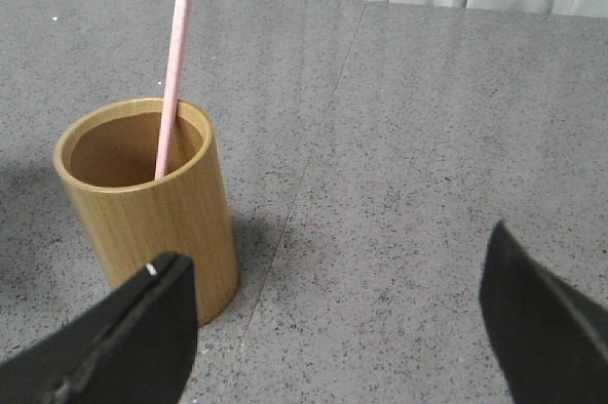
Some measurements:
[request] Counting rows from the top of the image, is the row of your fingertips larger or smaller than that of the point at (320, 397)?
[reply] smaller
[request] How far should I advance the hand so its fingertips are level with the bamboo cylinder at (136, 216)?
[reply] approx. 12.8 cm
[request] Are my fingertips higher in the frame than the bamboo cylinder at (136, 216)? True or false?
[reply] false
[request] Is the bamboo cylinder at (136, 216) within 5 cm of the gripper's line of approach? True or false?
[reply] false
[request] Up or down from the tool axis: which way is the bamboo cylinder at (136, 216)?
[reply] down
